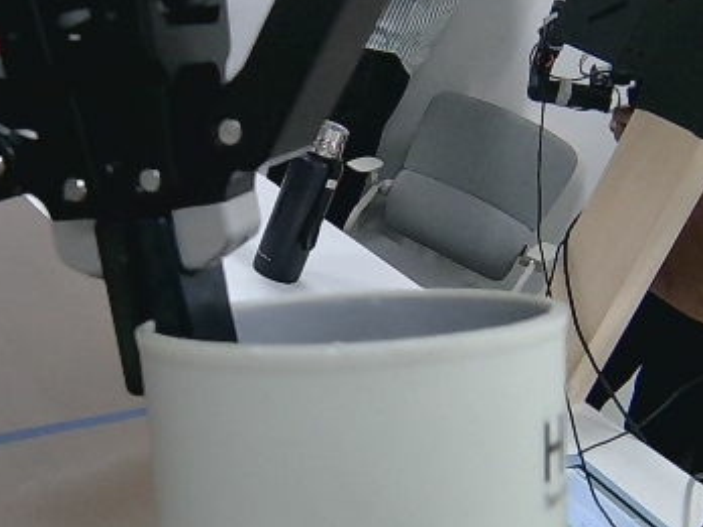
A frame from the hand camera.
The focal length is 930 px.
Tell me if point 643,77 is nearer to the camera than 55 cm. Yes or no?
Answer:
No
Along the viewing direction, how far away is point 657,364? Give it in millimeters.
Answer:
~1594 mm
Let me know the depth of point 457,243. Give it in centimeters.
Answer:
~257.2 cm
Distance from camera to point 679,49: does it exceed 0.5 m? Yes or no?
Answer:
Yes
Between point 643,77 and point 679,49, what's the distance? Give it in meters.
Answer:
~0.052 m
